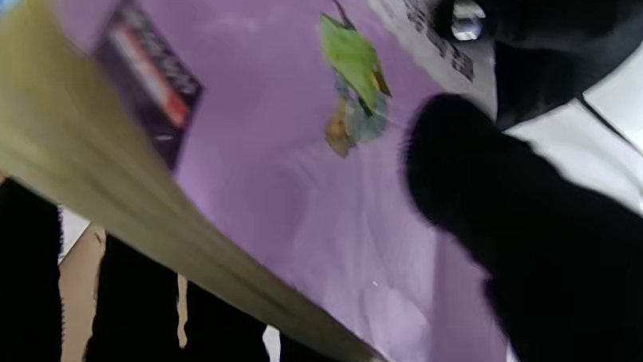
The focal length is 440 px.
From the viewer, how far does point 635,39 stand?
0.221 m

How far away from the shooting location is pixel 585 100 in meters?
1.094

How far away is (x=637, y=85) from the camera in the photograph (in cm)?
103.1

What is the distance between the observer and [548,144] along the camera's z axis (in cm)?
98.2

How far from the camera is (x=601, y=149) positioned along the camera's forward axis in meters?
1.046

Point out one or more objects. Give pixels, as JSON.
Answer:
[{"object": "purple cover", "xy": [251, 97]}]

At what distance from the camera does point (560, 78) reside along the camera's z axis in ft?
0.761
